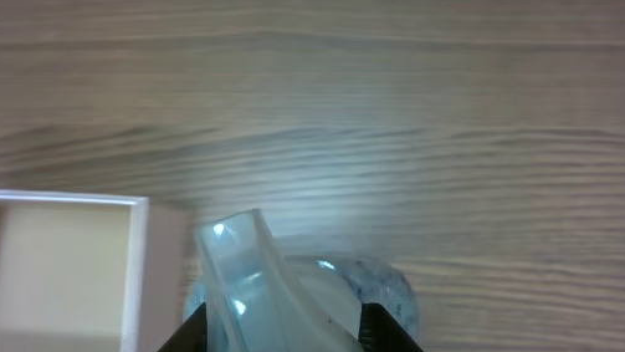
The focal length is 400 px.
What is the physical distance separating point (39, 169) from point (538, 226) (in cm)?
47.7

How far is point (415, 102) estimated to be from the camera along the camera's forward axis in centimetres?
39.3

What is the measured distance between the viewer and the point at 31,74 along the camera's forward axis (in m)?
0.398

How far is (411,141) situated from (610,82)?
0.644ft

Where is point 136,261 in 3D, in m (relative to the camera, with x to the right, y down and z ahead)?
(-0.120, 0.058, 0.266)

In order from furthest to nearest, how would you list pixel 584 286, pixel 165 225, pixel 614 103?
pixel 614 103
pixel 584 286
pixel 165 225

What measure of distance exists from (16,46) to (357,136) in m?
0.366

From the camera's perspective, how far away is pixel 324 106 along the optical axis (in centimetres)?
39.2

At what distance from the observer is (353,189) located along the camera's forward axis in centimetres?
37.9

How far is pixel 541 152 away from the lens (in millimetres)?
385

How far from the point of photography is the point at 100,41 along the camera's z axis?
1.323ft

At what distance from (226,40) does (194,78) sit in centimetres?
5.1

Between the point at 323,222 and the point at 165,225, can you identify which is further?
the point at 323,222

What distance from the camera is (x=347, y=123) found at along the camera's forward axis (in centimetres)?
39.0

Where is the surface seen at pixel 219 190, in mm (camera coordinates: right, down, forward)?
(-89, 14, 379)

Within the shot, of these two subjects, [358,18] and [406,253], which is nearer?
[406,253]

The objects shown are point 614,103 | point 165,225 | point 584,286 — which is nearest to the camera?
point 165,225

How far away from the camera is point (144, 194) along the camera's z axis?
378 millimetres

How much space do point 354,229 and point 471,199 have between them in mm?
111

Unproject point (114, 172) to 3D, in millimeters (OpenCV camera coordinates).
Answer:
(-193, -4, 381)

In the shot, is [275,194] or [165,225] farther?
[275,194]

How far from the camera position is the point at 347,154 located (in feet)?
1.262

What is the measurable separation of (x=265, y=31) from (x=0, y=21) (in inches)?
11.21
